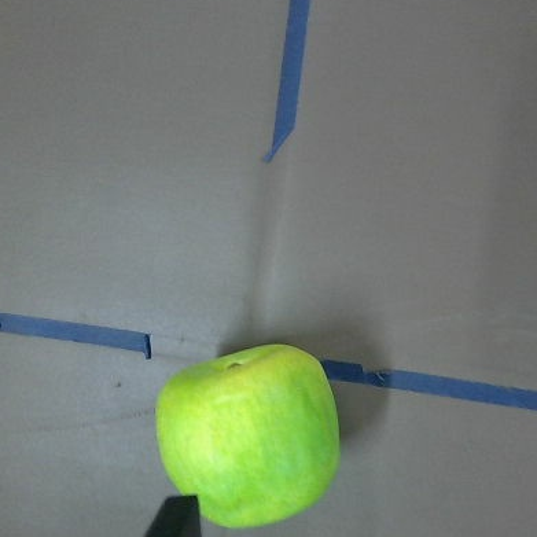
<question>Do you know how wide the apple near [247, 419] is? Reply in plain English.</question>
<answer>Edge to edge, the apple near [247, 419] spans 2.9 in.</answer>
